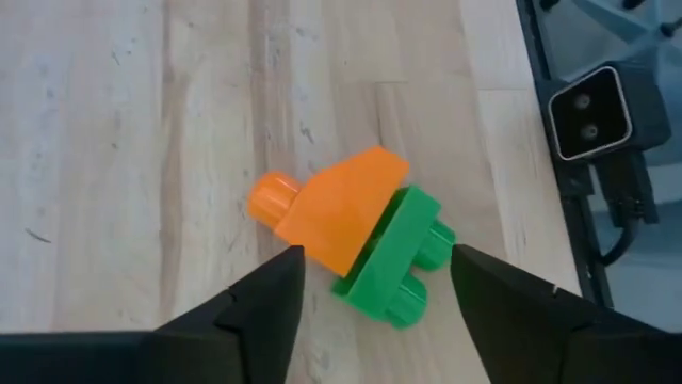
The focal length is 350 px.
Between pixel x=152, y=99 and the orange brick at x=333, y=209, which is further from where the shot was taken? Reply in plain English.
It would be pixel x=152, y=99.
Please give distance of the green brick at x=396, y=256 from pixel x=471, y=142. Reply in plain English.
About 9.7 centimetres apart.
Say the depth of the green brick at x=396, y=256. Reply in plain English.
The camera is 15.7 centimetres from the green brick at x=396, y=256.
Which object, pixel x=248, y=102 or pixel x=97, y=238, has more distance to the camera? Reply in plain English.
Looks like pixel x=248, y=102.
